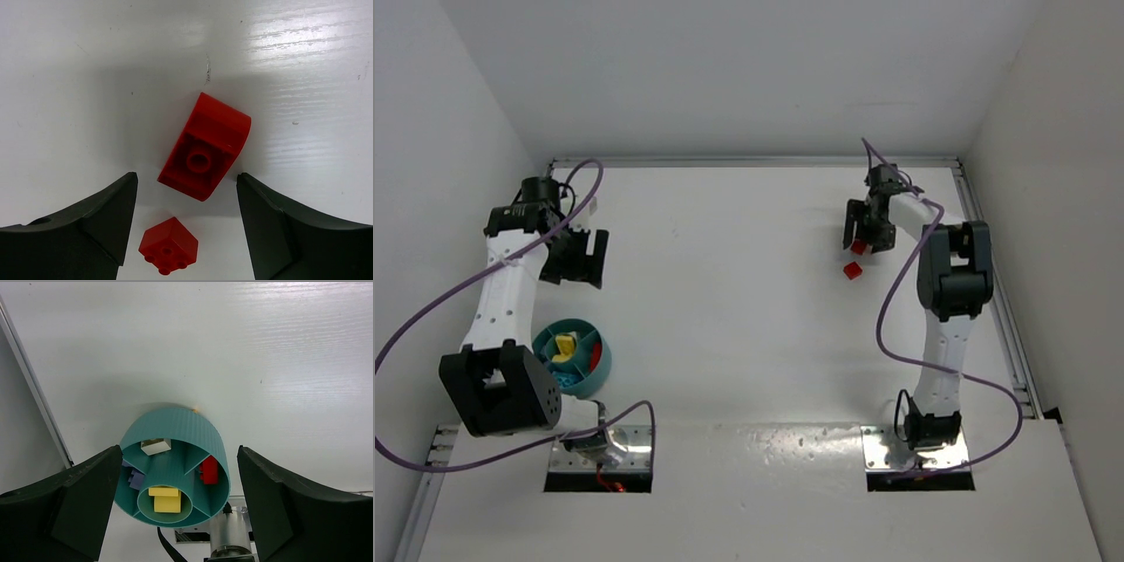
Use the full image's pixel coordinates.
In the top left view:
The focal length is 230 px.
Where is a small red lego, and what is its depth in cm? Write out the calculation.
Position in the image: (168, 245)
Endpoints: (150, 228), (187, 266)
Apparent size = √((187 − 150)² + (266 − 228)²) = 53 px
True size ≈ 3.9 cm
Distance = focal length × true size ÷ apparent size = 230 × 3.9 ÷ 53 = 16.9 cm
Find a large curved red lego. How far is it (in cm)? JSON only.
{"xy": [205, 149], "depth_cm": 12.5}
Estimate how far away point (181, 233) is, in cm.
16.9
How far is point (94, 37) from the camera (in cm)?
12.3
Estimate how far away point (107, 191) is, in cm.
10.8
